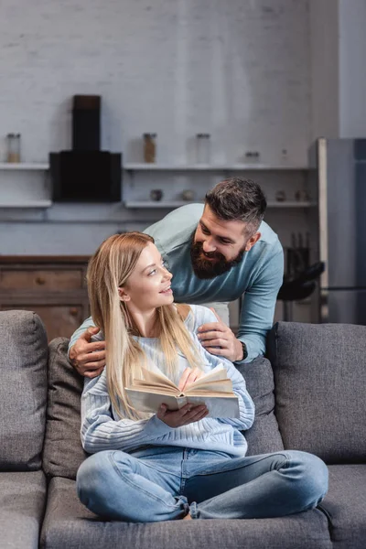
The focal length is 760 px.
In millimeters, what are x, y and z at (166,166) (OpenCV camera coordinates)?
(-135, -909, 6430)

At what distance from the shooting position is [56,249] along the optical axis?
6.69 metres

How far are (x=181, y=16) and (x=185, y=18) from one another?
41 mm

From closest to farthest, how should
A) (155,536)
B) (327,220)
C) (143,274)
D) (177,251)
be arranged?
(155,536), (143,274), (177,251), (327,220)

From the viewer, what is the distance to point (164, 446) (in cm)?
215

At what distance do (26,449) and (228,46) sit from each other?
17.1 feet

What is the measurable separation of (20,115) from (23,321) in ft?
15.0

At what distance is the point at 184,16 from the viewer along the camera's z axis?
6.75 metres

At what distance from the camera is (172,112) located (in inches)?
266

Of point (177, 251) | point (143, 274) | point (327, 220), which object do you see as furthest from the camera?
point (327, 220)

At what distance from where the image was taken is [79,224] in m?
6.68

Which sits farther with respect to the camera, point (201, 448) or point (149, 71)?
point (149, 71)

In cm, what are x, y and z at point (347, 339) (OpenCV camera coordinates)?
(55, 22, 256)

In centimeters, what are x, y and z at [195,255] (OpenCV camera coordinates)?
(4, -6, 258)

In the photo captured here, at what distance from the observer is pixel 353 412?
2.46m

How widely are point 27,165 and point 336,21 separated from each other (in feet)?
9.18

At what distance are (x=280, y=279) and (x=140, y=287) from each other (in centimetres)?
72

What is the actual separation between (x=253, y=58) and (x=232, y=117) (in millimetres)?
568

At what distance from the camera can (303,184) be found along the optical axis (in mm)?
6723

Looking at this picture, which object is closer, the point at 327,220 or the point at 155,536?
the point at 155,536

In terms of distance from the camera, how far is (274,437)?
96.0 inches

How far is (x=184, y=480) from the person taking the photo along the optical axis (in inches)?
82.7

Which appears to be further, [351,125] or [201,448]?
[351,125]
